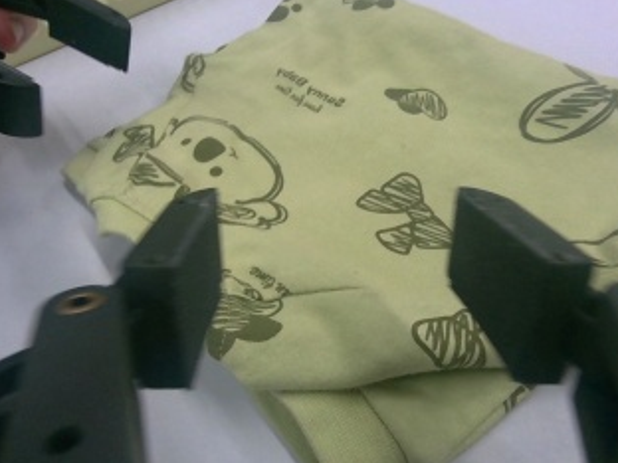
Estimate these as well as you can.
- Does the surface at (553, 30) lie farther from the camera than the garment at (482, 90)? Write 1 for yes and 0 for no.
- 1
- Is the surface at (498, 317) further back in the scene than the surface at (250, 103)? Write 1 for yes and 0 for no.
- 0
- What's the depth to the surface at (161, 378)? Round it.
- 8 centimetres.
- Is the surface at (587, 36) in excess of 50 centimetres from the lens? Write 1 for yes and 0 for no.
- 0
